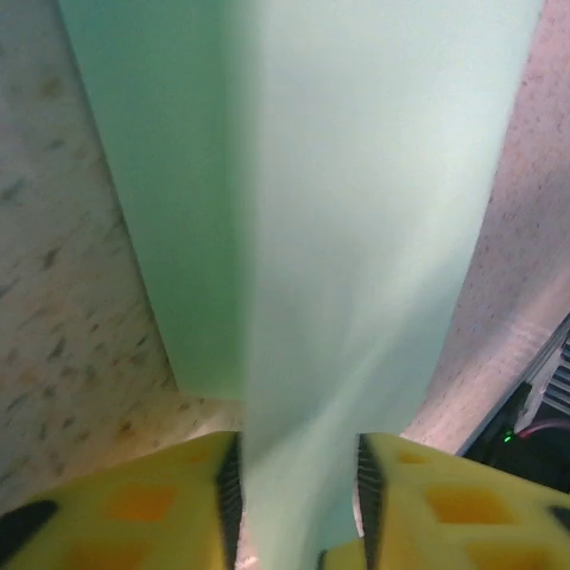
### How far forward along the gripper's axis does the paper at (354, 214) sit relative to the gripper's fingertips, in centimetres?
1.7 centimetres

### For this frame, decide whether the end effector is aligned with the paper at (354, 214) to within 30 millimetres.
No

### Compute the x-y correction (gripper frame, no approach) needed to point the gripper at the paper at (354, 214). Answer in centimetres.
Right 1.0 centimetres, up 4.5 centimetres

